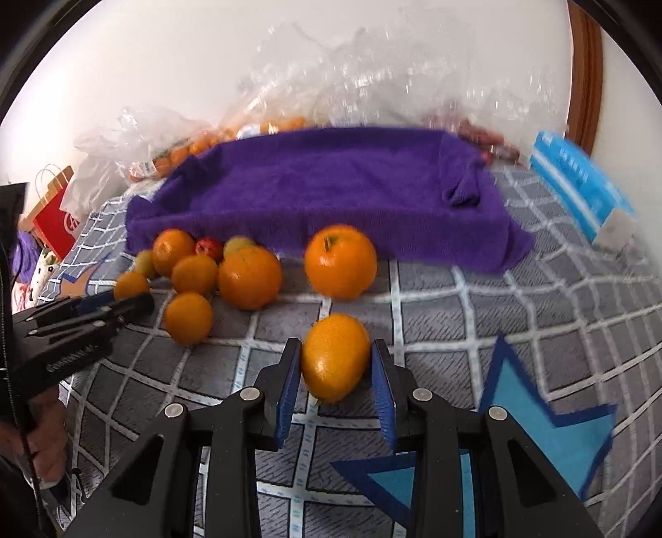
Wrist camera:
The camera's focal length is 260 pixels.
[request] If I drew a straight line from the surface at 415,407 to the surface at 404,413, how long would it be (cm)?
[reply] 0.4 centimeters
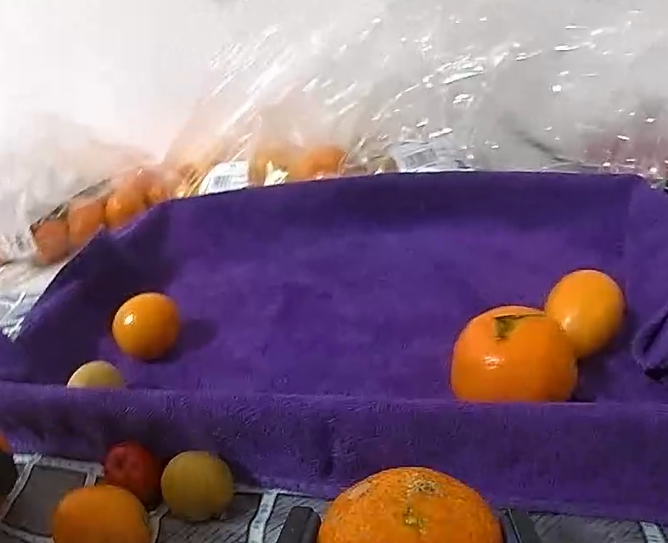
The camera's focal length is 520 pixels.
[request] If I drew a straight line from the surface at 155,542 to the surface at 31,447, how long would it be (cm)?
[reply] 9.5 centimeters
